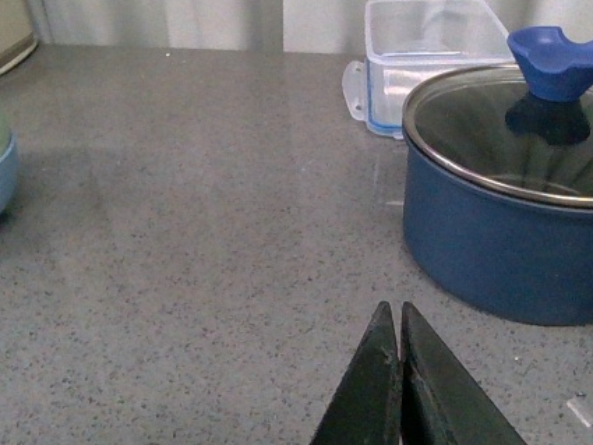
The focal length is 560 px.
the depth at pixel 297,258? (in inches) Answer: 13.9
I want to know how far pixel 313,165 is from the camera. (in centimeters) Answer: 44.8
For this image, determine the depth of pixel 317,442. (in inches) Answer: 2.7
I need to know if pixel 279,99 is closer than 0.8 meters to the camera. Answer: Yes
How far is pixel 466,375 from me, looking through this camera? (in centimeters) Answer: 7.9
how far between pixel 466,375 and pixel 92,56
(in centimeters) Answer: 70.7
